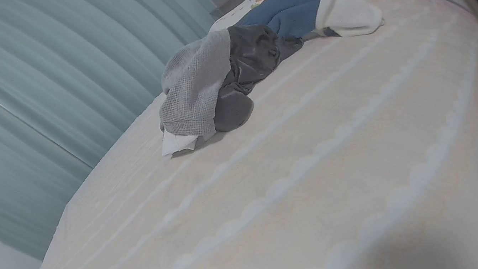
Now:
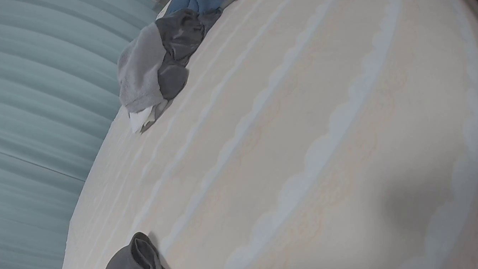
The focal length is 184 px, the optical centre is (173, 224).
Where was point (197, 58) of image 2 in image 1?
[266, 91]
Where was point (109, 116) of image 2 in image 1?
[135, 110]
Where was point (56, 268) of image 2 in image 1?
[42, 246]
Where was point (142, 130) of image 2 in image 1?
[173, 155]
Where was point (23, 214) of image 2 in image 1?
[21, 184]
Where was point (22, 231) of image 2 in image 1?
[17, 201]
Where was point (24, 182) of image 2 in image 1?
[31, 153]
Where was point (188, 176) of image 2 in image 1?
out of view
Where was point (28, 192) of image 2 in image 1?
[32, 163]
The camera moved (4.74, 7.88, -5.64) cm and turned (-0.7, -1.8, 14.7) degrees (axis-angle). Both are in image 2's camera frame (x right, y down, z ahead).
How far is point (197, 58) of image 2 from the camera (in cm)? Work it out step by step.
Match in image 1: (266, 91)
Lens distortion: too large to triangulate
Depth by eye: about 27.4 cm
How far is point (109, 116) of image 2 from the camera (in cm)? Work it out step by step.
Match in image 1: (135, 110)
Lens distortion: too large to triangulate
Depth by eye: about 130.2 cm
